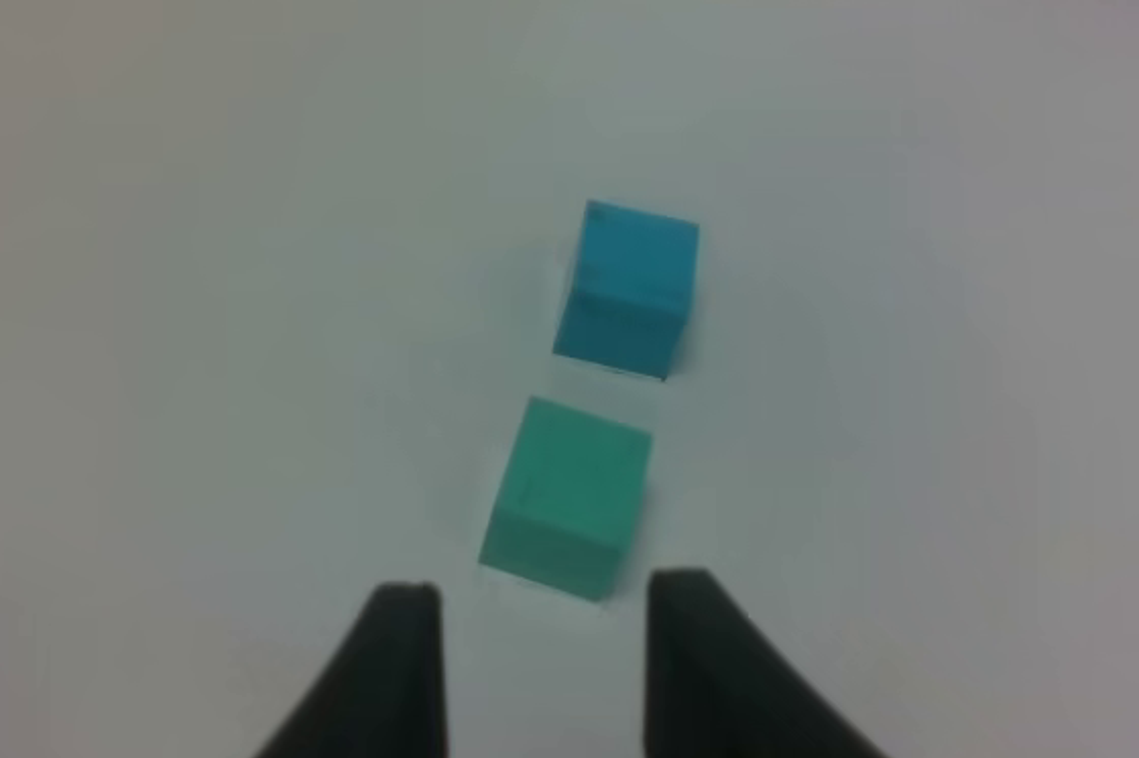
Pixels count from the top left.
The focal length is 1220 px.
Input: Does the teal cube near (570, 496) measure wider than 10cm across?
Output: Nope.
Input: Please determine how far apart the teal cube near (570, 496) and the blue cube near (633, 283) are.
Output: About 8.4cm.
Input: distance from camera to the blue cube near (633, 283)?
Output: About 40.7cm.
